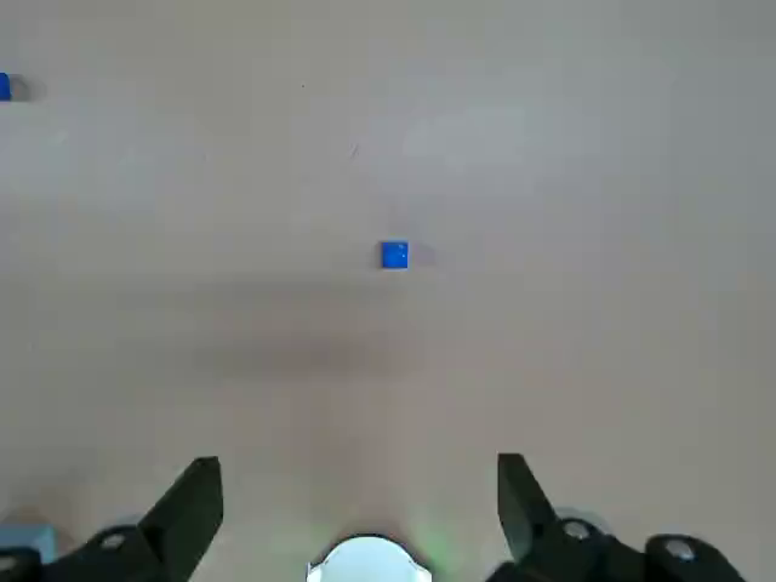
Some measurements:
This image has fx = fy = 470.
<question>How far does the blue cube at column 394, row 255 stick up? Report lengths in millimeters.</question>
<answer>approx. 21 mm</answer>
